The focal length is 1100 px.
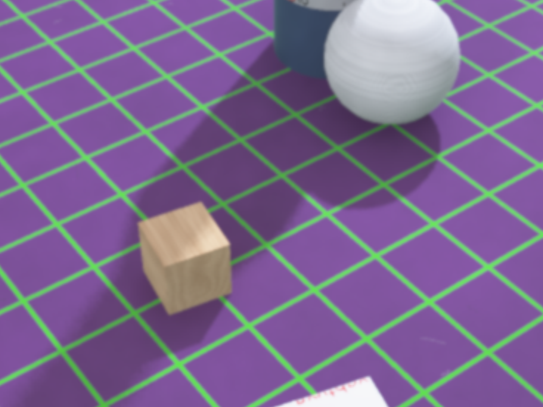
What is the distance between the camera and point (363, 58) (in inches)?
19.01

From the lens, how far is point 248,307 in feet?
1.428

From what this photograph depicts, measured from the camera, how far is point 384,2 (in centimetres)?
48.8

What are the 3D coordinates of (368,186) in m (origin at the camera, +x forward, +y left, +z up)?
(0.489, -0.043, 0.008)

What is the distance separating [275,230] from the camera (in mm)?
468

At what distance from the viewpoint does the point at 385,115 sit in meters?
0.497

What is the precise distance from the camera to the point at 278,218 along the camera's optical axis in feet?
1.554

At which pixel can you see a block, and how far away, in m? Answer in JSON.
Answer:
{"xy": [185, 257], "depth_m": 0.418}

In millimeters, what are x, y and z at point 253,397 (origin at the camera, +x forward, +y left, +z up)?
(402, 7, -70)

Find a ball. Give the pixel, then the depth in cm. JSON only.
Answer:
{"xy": [391, 56], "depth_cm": 47.9}

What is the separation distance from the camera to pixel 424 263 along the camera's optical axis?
0.453 metres

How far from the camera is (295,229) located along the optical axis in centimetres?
46.9
